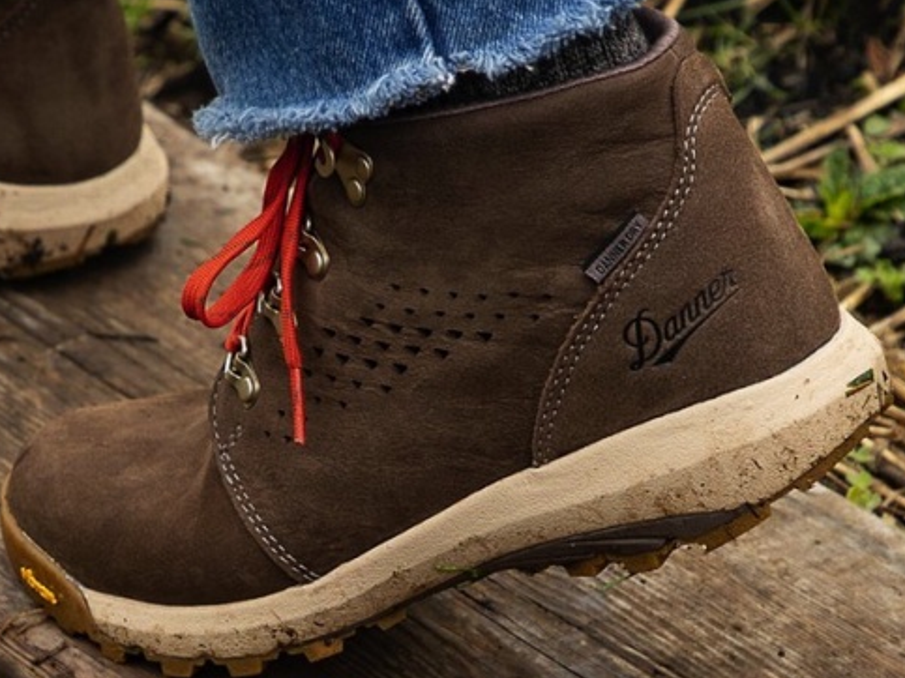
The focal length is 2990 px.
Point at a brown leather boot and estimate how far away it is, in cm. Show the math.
Pixel: (459, 375)
Edges: (25, 577), (789, 225)
Size in pixels = √((789 - 25)² + (577 - 225)²) = 841 px
Physical size ≈ 26.0 cm
Distance = focal length × physical size / size in pixels = 2990 × 26.0 / 841 = 92.4 cm
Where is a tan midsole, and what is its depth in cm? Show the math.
Pixel: (551, 504)
Edges: (107, 639), (883, 386)
Size in pixels = √((883 - 107)² + (639 - 386)²) = 816 px
Physical size ≈ 25.2 cm
Distance = focal length × physical size / size in pixels = 2990 × 25.2 / 816 = 92.3 cm
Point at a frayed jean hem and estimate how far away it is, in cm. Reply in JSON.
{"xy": [482, 58], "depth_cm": 86.9}
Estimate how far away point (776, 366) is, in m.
0.916
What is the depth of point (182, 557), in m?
0.983
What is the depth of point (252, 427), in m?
0.969
